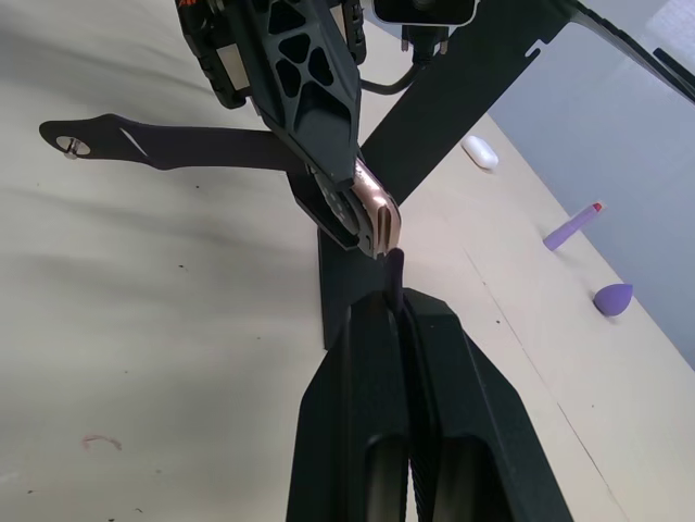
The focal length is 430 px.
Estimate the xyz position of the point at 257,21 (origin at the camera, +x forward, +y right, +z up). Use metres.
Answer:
(0.097, -0.020, 0.054)

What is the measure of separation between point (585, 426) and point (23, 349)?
34.9cm

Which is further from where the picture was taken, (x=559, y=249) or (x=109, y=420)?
(x=559, y=249)

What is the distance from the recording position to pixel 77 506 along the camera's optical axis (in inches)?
4.84

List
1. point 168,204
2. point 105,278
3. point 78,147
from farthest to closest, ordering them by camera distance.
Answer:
1. point 168,204
2. point 105,278
3. point 78,147

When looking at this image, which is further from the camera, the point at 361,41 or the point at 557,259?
the point at 557,259

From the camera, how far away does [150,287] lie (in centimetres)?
18.0

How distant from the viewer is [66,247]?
169mm

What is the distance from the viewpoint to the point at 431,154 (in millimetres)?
263

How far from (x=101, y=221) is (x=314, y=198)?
0.11 metres

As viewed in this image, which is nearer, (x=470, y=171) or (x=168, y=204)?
(x=168, y=204)

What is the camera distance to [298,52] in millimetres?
101

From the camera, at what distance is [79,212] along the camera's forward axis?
0.18 metres

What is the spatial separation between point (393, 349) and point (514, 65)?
0.652 ft

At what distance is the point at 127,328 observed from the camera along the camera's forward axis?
16.3cm

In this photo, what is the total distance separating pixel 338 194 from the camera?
113 millimetres

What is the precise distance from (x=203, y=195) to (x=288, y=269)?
62 mm

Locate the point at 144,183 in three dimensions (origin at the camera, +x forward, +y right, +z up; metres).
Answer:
(0.214, -0.101, 0.038)

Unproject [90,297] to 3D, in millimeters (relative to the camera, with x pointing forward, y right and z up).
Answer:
(163, -98, -15)

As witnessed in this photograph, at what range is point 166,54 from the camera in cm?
29.9

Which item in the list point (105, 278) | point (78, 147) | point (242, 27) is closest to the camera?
point (242, 27)

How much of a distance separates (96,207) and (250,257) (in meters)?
0.07

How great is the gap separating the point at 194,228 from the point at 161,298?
4.7 cm
